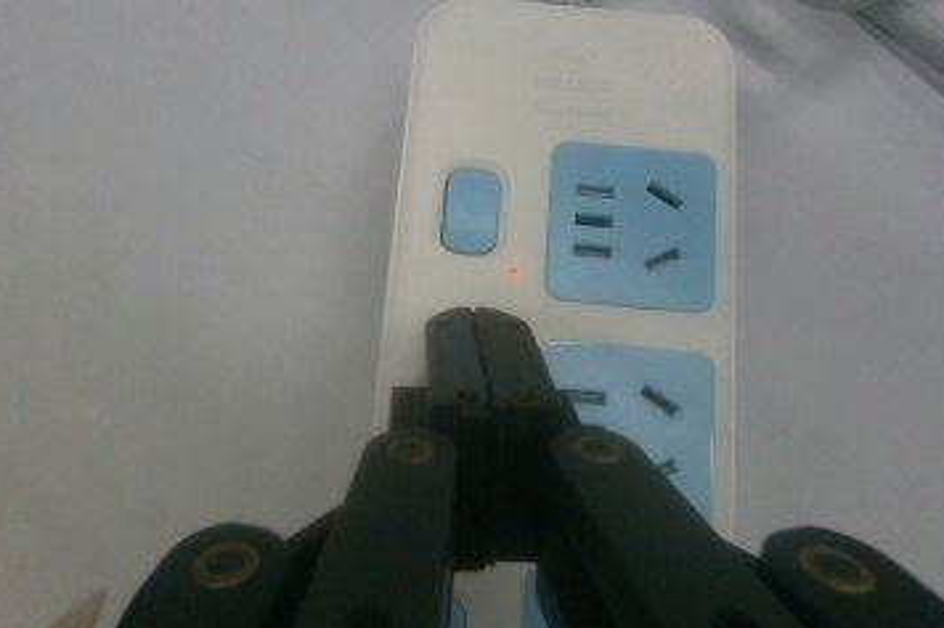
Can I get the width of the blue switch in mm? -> 11 millimetres
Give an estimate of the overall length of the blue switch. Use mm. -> 18 millimetres
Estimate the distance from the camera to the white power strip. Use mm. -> 117 millimetres
